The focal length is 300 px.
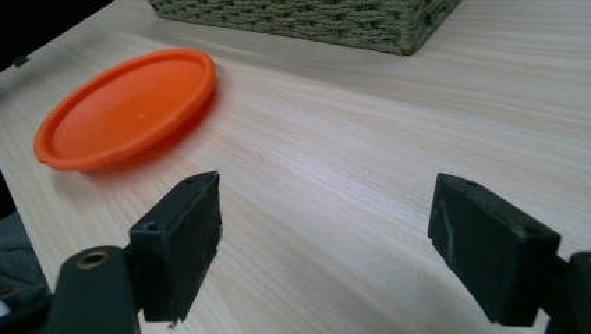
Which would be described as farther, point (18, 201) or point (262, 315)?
point (18, 201)

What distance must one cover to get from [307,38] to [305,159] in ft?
0.43

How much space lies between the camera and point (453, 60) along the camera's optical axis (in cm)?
18.5

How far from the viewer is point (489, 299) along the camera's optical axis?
0.07m

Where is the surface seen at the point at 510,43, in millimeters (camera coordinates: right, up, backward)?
(128, 73, -178)

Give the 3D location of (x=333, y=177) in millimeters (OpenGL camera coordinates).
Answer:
(20, -6, -160)

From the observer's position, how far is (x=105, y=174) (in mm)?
228

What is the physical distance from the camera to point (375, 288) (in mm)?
120

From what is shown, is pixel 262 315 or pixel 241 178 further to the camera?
pixel 241 178

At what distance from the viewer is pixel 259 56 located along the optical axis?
264mm

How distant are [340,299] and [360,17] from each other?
0.18 metres

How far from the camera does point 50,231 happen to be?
20.7cm

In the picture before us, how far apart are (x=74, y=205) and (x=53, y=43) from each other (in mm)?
472

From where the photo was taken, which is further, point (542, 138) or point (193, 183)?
point (542, 138)

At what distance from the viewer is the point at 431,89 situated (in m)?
0.18

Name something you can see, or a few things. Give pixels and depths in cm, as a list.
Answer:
- basket [314,17]: 23.2 cm
- plate [128,107]: 26.7 cm

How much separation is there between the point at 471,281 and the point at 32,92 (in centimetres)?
51.9

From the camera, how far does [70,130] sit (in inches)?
10.17
